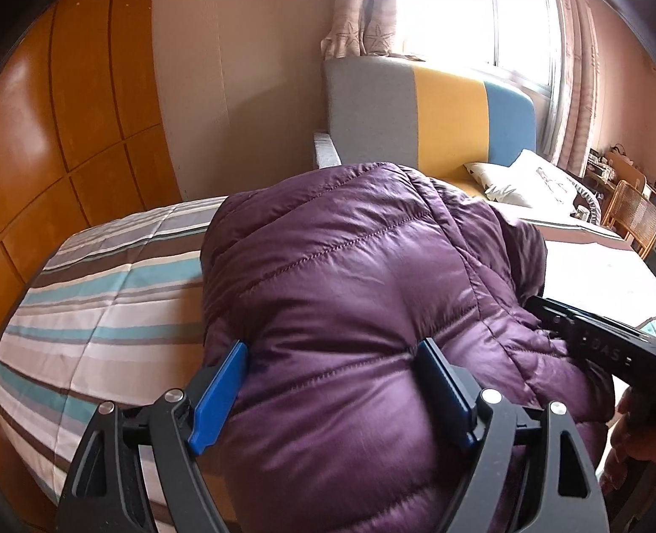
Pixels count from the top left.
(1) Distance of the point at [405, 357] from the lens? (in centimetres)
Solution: About 10.6 cm.
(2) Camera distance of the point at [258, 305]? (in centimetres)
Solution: Around 11.9 cm.
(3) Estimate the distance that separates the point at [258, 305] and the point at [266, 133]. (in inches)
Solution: It's about 54.4 in.
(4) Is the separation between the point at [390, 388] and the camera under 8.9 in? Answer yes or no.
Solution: Yes.
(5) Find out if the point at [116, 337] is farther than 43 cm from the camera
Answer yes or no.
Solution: No.
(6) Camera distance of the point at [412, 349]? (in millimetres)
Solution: Roughly 109 mm.
